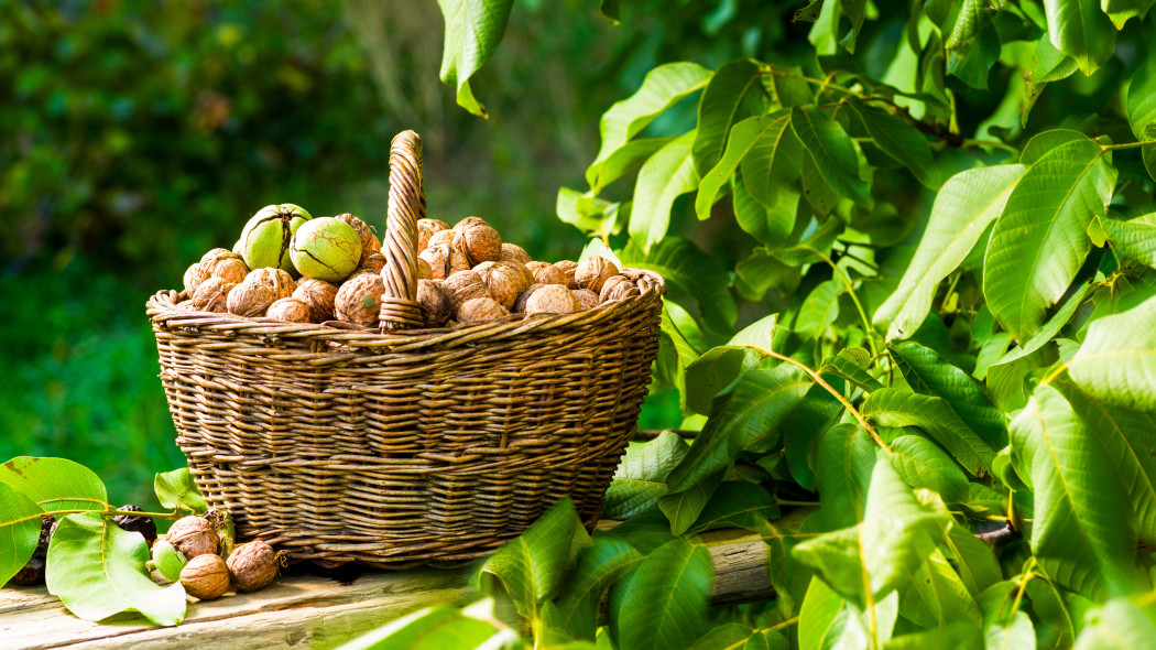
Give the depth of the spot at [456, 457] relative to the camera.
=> 932 mm.
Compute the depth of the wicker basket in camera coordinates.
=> It's 916 mm away.
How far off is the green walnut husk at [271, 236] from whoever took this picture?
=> I'd say 1025 mm.
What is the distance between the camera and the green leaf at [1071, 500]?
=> The green leaf at [1071, 500] sits about 769 mm away.
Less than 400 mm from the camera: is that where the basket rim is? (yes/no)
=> No.
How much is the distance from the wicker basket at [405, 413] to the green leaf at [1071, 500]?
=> roughly 426 mm
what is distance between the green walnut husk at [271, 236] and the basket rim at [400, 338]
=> Best guess: 195 mm.
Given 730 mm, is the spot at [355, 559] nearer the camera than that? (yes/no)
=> No.
